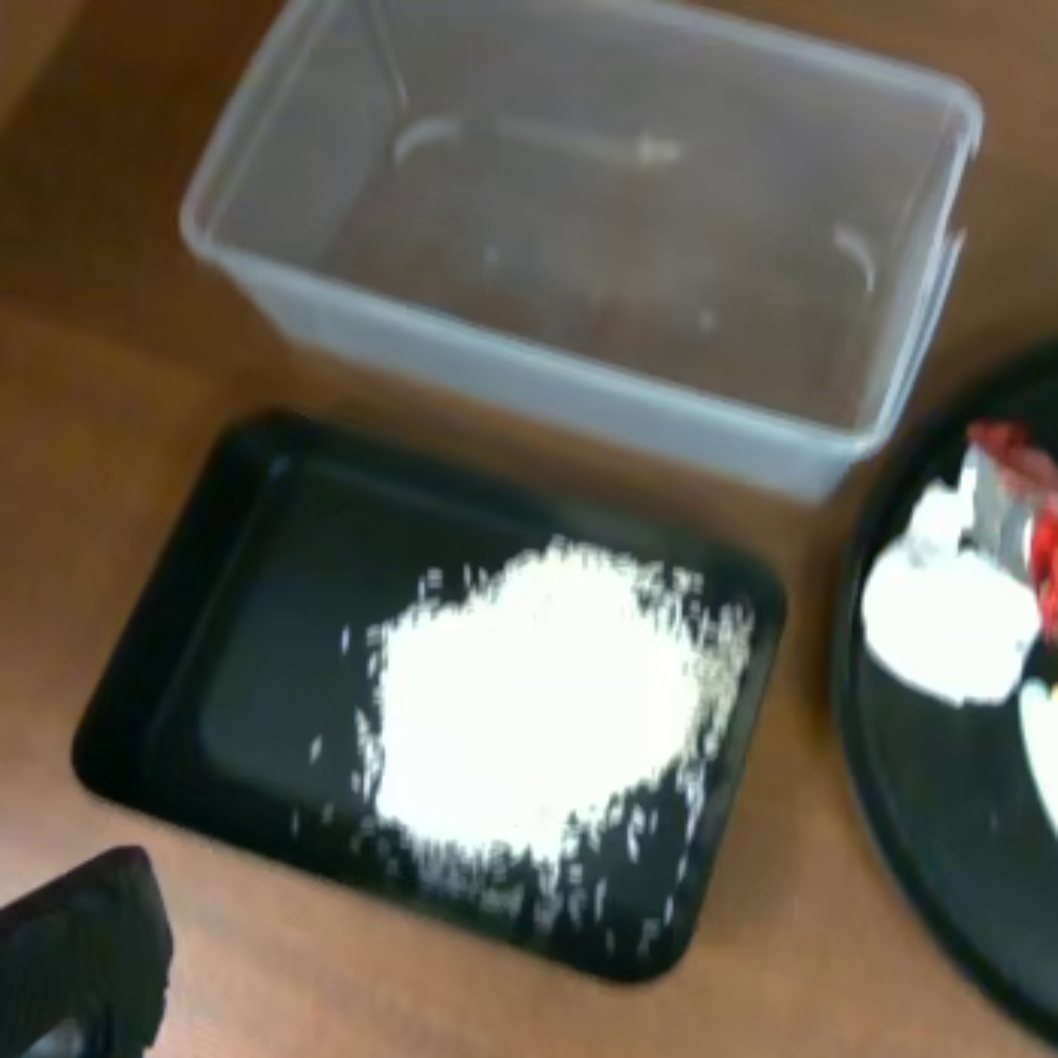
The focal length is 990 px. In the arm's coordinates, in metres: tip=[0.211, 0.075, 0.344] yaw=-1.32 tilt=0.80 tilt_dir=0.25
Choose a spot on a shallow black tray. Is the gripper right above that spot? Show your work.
Shallow black tray: pixel (322, 519)
Spot straight below the gripper: (650, 900)
Gap right in the image ≈ -0.159 m
Gap up in the image ≈ 0.172 m
Image right, in the arm's axes = (cos(yaw), sin(yaw)) = (cos(-1.32), sin(-1.32)) = (0.248, -0.969)
Image up, in the arm's axes = (-sin(yaw), cos(yaw)) = (0.969, 0.248)
Move = gap right · image right + gap up · image up = -0.159 · (0.248, -0.969) + 0.172 · (0.969, 0.248) = (0.127, 0.197) m
Goal = tip + move = (0.211, 0.075) + (0.127, 0.197) = (0.338, 0.272) m
Distance to move = √(0.127² + 0.197²) = 0.234 m
Lined up (within 0.02 m)? 0.234 ≥ 0.02, so no
